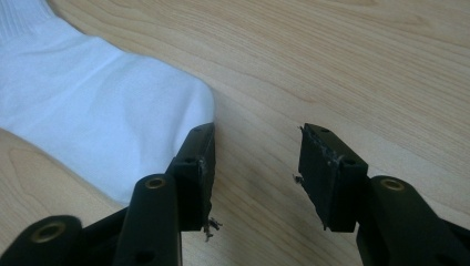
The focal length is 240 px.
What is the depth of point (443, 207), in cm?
12.8
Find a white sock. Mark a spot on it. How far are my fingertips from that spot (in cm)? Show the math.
Where the fingertips would meet: at (253, 146), depth ~ 11.2 cm
White sock: at (103, 105), depth ~ 15.7 cm
Ahead = object depth - fingertip depth = 15.7 - 11.2 = 4.5 cm
Right of the fingertips ~ -9.4 cm
Down from the fingertips ~ -2.4 cm
Distance = sqrt(ahead**2 + right**2 + down**2) = sqrt(4.5**2 + (-9.4)**2 + (-2.4)**2) = 10.7 cm
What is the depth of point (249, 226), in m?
0.131
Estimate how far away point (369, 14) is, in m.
0.171
